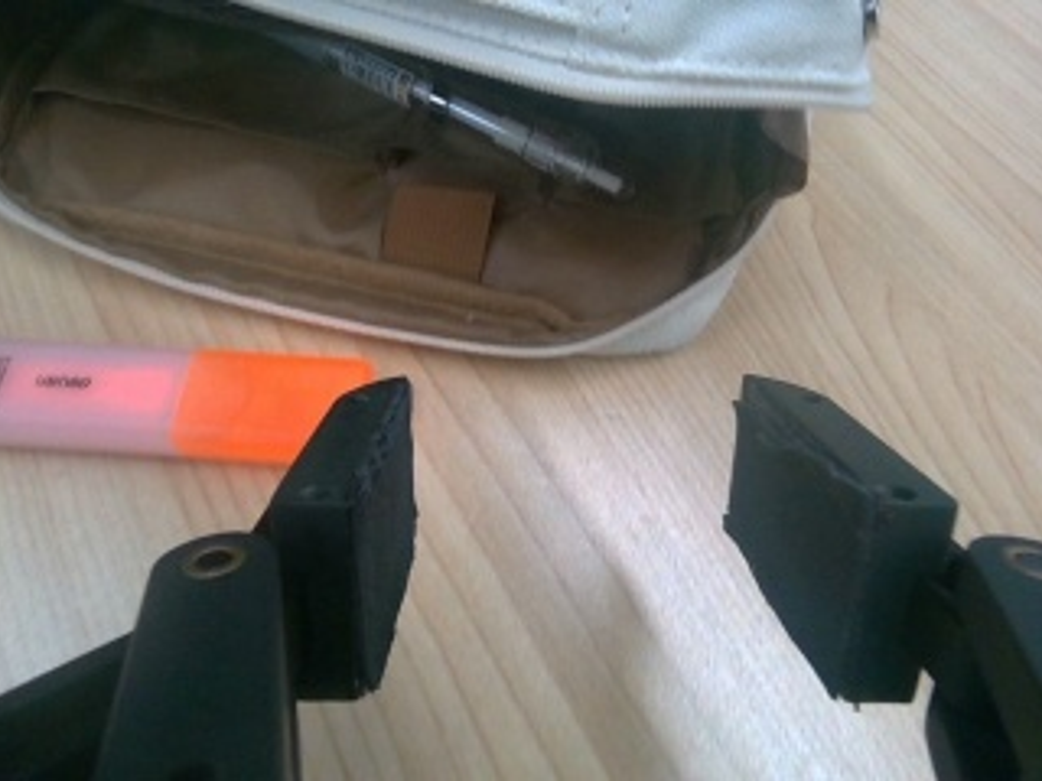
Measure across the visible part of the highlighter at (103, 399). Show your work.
Actual size ≈ 2.3 cm
Endpoints: (101, 450), (106, 349)
Size in pixels = √((106 - 101)² + (450 - 349)²) = 101 px
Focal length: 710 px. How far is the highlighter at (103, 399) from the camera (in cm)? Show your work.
Distance = focal length × actual size / size in pixels = 710 × 2.3 / 101 = 16.2 cm
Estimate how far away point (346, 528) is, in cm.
7.1
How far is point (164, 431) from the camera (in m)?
0.154
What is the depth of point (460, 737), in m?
0.139
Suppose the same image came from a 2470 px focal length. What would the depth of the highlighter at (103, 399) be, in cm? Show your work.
Distance = focal length × actual size / size in pixels = 2470 × 2.3 / 101 = 56.2 cm
